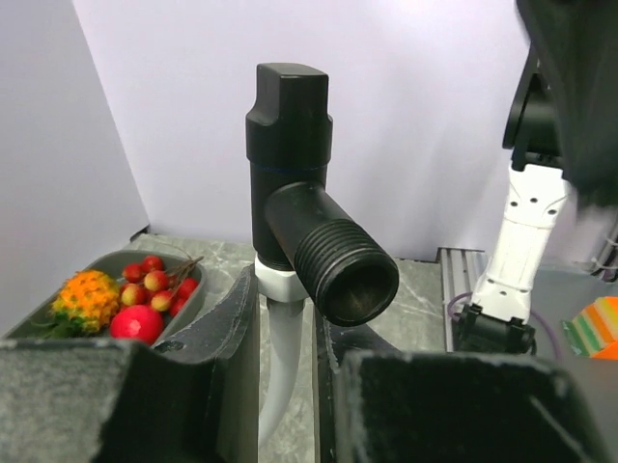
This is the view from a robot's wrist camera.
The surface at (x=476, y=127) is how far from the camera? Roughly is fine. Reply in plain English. Roughly 652 millimetres from the viewpoint.
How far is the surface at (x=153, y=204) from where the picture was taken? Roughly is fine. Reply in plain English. Roughly 939 millimetres.
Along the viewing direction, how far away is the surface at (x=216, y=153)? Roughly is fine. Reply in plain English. It's 808 millimetres away.
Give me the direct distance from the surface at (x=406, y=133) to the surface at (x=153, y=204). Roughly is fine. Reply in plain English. roughly 628 millimetres
